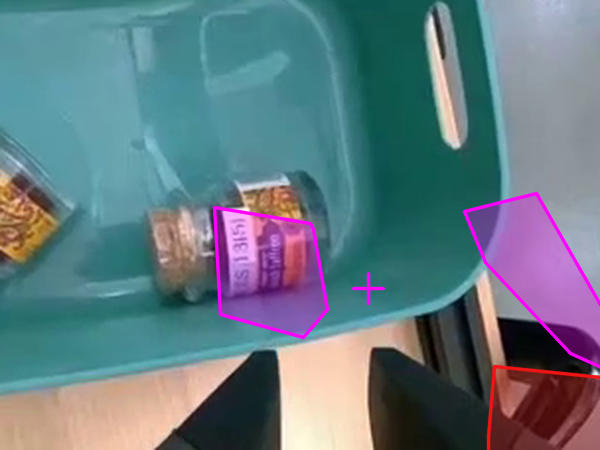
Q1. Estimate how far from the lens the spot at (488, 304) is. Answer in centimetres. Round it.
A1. 28

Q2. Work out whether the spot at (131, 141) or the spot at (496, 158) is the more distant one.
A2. spot at (131, 141)

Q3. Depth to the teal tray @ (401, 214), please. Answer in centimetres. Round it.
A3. 24

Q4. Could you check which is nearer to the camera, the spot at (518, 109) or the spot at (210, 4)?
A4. spot at (210, 4)

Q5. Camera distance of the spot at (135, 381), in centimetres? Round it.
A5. 24

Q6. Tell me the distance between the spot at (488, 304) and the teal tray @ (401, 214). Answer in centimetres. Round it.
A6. 7

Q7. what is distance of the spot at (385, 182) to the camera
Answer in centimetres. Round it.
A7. 25

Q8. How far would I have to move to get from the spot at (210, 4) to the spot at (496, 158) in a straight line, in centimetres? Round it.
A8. 13

